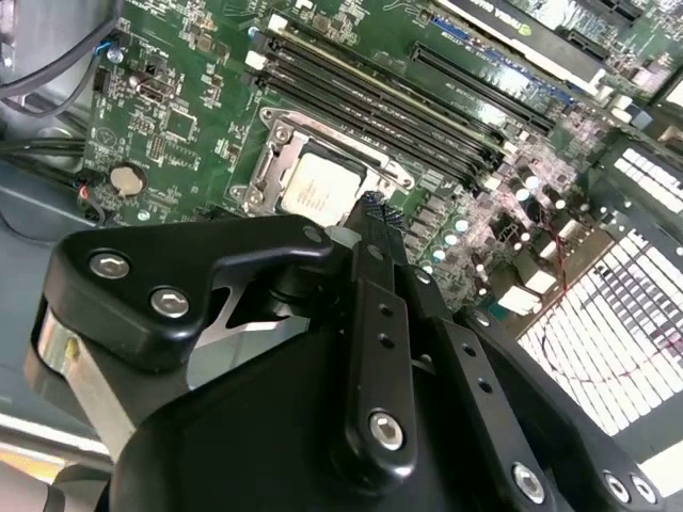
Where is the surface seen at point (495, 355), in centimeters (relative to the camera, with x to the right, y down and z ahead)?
(3.9, 2.5, 10.5)

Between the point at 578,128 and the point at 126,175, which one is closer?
the point at 578,128

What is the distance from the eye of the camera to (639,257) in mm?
225

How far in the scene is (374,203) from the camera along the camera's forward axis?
0.162 metres

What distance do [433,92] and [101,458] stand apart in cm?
24.4

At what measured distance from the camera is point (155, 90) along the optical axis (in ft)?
0.764

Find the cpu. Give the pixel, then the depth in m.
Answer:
(315, 192), 0.263 m

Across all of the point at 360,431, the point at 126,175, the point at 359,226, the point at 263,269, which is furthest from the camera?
the point at 126,175

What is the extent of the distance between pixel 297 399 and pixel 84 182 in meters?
0.250

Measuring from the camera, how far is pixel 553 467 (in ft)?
0.275

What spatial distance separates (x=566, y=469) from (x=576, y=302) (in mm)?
199

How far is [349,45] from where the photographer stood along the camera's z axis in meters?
0.223

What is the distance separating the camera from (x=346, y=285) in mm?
105

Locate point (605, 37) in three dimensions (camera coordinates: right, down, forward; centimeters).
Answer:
(13.7, -11.1, 21.6)

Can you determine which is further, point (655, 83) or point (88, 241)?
point (655, 83)

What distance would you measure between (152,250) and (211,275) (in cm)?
1.2

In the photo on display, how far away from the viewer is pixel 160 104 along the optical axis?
0.245 m

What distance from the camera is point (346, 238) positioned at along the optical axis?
0.132 m
